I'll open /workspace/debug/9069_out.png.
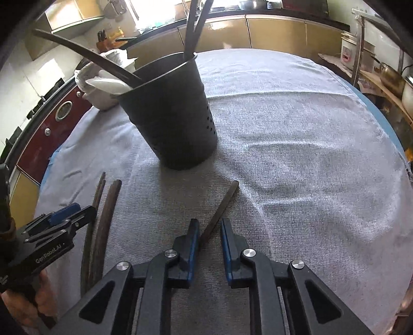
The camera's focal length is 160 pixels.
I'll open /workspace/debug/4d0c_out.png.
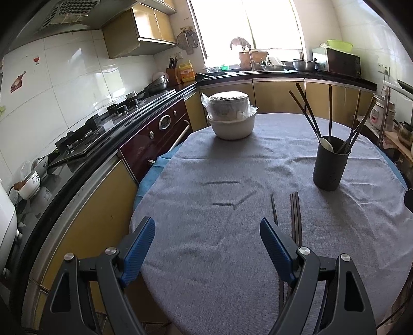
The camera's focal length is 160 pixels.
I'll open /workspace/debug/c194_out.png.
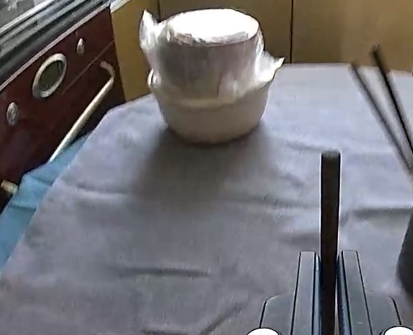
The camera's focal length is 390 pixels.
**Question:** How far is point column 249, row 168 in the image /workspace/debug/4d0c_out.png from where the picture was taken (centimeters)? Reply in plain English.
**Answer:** Looks like 40.7 centimeters.

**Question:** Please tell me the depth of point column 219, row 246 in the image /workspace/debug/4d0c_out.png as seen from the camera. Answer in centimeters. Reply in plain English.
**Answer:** Roughly 26.1 centimeters from the viewpoint.

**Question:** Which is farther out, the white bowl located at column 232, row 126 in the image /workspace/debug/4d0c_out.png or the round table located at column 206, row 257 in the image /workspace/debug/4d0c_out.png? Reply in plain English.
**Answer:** That's the white bowl.

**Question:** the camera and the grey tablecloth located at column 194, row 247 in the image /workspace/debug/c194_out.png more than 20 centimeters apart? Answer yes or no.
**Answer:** Yes.

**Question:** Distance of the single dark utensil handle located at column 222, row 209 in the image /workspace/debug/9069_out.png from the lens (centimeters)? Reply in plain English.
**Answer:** It's 14.0 centimeters away.

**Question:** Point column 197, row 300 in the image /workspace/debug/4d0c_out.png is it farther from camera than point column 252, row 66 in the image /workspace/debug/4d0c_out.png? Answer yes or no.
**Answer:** No.

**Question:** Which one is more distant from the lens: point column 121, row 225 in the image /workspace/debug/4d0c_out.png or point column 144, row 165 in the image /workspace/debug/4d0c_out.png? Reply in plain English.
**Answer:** Farther: point column 144, row 165 in the image /workspace/debug/4d0c_out.png

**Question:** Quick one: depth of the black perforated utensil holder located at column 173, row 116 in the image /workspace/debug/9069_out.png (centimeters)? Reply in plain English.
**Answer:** Looks like 11.9 centimeters.

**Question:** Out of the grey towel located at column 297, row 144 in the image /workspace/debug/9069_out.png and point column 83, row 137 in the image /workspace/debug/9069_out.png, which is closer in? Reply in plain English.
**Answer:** The grey towel located at column 297, row 144 in the image /workspace/debug/9069_out.png.

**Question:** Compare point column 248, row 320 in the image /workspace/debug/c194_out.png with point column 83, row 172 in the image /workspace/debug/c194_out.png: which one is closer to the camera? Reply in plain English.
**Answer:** Point column 248, row 320 in the image /workspace/debug/c194_out.png is closer to the camera.

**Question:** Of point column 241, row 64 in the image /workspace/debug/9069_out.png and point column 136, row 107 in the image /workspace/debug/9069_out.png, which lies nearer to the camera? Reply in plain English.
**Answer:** Point column 136, row 107 in the image /workspace/debug/9069_out.png sits closer.

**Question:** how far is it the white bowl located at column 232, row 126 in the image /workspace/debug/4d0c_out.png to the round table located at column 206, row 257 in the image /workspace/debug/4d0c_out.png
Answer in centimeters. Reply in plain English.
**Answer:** Roughly 39.7 centimeters in a straight line.

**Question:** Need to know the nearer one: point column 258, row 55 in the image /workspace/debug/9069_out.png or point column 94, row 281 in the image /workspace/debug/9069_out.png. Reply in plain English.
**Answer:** Going with point column 94, row 281 in the image /workspace/debug/9069_out.png.

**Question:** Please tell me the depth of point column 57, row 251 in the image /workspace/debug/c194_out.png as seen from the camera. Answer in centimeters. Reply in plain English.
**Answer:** Somewhere near 42.0 centimeters.

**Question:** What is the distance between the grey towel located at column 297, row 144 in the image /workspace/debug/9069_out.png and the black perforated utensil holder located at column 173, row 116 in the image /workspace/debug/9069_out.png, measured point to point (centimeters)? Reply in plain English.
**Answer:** Looks like 13.3 centimeters.

